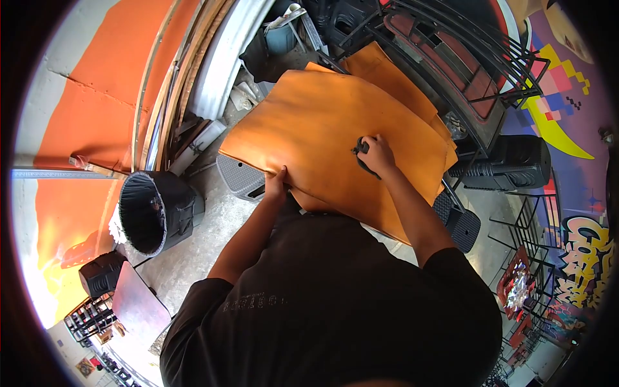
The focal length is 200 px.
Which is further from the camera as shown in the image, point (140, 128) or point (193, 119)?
point (193, 119)

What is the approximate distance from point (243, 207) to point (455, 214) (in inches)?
62.29

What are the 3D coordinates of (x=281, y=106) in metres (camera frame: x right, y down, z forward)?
(-0.135, -0.319, 0.687)

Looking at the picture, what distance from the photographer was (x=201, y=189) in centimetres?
153.1

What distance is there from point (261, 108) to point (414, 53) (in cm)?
174.7

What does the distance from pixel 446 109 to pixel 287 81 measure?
5.379 ft

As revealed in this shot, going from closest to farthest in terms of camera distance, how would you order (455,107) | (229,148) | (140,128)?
(229,148)
(455,107)
(140,128)

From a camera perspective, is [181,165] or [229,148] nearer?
[229,148]

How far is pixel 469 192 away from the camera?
5.215 feet

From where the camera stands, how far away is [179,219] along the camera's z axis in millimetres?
1034

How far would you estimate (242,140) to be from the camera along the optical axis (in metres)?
0.667

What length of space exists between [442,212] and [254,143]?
2.721 ft

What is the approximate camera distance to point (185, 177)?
1.486 meters

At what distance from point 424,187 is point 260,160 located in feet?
2.054

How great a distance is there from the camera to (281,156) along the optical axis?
65.8 cm

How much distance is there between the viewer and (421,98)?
1.059m

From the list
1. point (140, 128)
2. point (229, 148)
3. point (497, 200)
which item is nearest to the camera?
point (229, 148)

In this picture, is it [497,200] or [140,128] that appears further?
[497,200]

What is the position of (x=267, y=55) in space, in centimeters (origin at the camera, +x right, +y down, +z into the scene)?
(-43.5, -120.6, 141.6)

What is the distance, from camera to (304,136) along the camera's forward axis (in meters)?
0.654

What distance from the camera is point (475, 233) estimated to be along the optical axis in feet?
3.317

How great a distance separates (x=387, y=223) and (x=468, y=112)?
104.6 centimetres

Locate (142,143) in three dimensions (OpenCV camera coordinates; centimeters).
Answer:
(-145.2, -39.9, 113.1)
